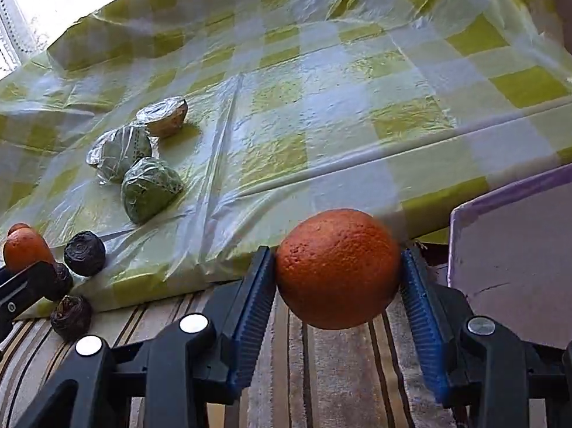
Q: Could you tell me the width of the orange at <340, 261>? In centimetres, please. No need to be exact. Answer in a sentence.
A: The breadth of the orange at <340, 261> is about 4 centimeters.
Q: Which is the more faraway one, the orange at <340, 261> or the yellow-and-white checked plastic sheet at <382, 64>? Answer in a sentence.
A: In terms of distance to the camera, between the orange at <340, 261> and the yellow-and-white checked plastic sheet the larger belongs to the yellow-and-white checked plastic sheet.
